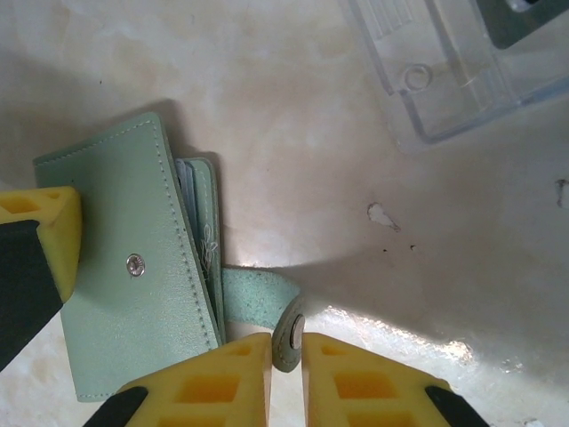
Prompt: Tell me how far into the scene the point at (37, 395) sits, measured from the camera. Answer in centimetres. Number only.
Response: 18.8

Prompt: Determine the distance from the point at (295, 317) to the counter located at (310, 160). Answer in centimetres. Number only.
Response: 5.3

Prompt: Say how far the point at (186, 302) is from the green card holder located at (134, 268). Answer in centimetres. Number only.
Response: 2.4

